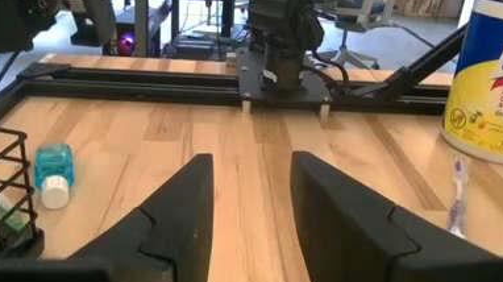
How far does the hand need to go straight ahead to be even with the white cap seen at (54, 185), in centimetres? 22.7 cm.
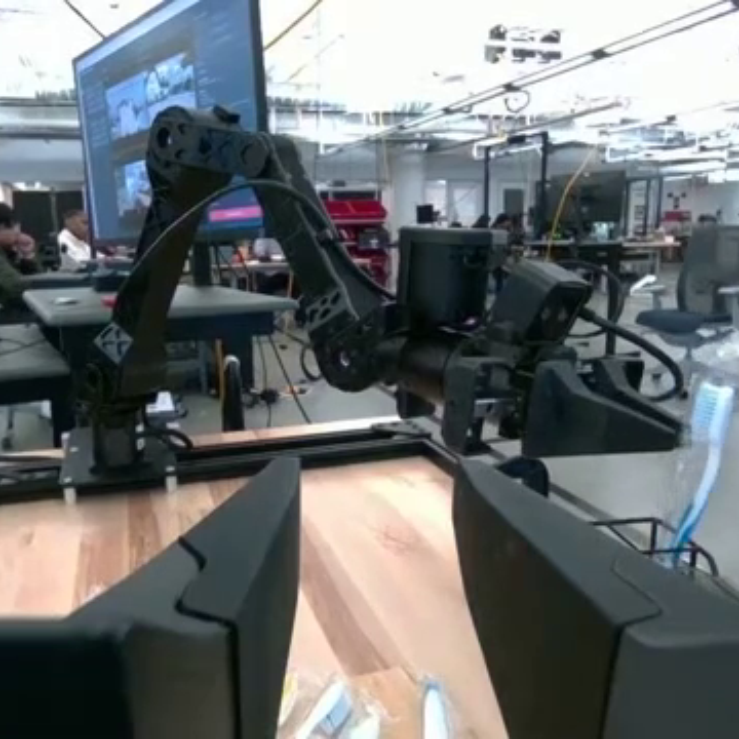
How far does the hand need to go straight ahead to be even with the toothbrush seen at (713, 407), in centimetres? 22.4 cm.
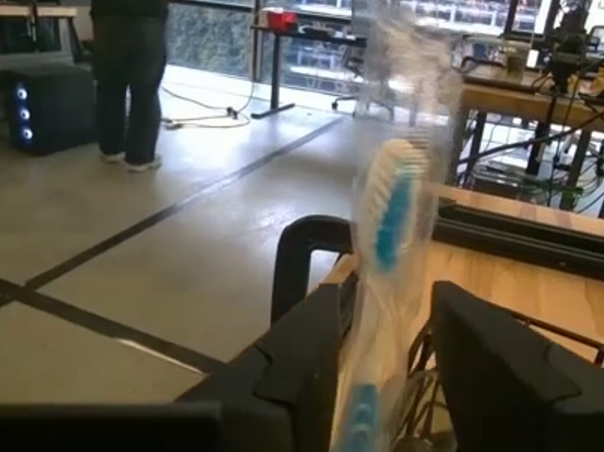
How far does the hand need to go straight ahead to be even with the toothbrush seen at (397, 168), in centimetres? 0.6 cm.
